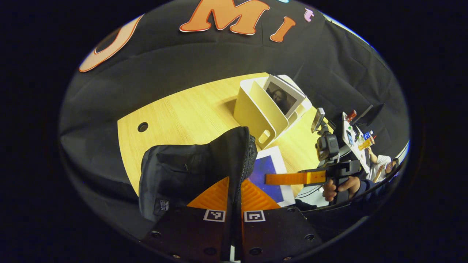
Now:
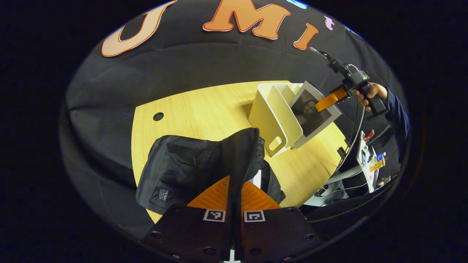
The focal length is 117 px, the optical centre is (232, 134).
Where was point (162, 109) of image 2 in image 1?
[145, 119]
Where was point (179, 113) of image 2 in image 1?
[163, 120]
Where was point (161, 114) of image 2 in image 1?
[145, 123]
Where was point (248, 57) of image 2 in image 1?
[225, 55]
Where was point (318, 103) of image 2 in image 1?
moved
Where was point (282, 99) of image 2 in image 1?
[264, 93]
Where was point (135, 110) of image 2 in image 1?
[117, 123]
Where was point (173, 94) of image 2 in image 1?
[153, 101]
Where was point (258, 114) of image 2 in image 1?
[243, 110]
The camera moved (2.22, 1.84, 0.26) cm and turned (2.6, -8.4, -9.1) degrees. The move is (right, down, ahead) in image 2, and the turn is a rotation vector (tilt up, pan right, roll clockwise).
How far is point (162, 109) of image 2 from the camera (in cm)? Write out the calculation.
In image 1: (145, 119)
Lens distortion: too large to triangulate
Estimated depth ≈ 52.3 cm
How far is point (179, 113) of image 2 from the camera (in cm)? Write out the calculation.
In image 1: (163, 120)
Lens distortion: too large to triangulate
Estimated depth ≈ 51.8 cm
